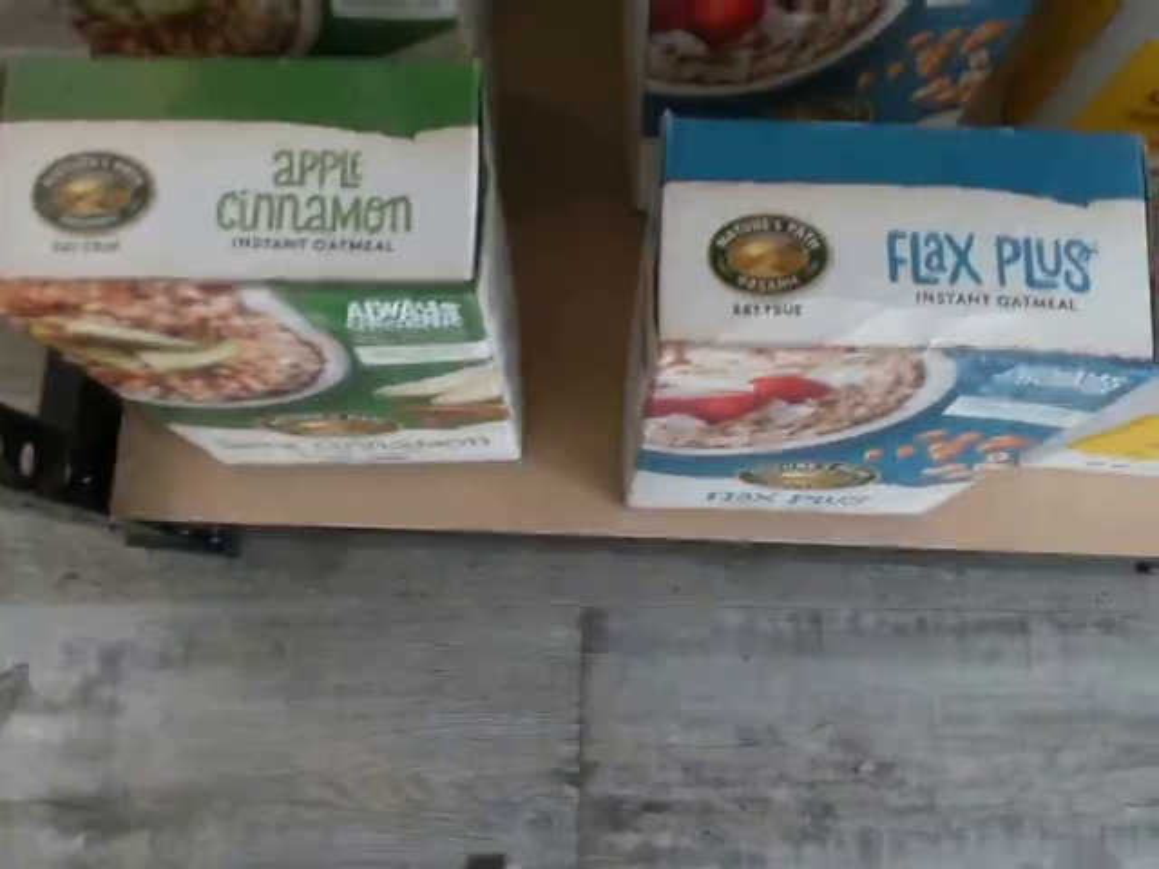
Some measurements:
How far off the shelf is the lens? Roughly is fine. 46 cm
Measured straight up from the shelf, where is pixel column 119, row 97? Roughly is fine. 20 cm
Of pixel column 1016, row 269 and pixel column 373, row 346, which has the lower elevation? pixel column 373, row 346
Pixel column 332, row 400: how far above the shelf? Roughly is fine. 12 cm
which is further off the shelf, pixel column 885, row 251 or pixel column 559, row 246 pixel column 885, row 251
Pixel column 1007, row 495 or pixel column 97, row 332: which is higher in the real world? pixel column 97, row 332
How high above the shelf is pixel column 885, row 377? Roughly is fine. 18 cm
